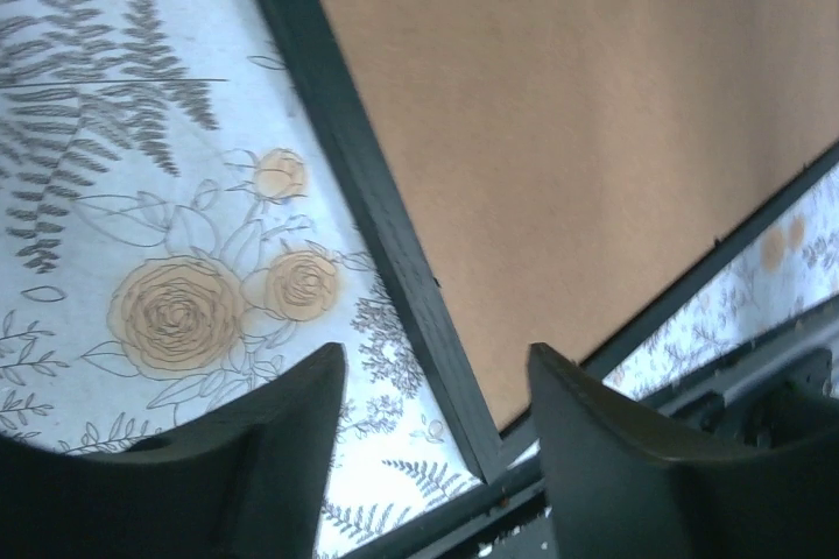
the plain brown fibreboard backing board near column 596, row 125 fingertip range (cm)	15.9
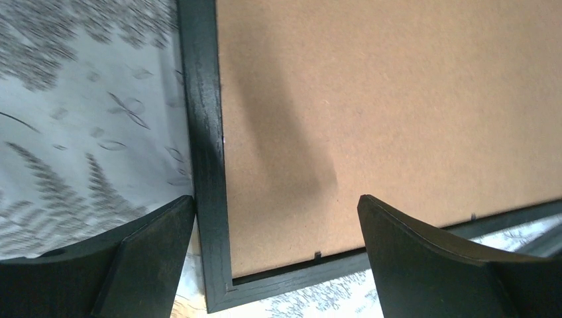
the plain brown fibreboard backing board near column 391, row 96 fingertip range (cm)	9.6
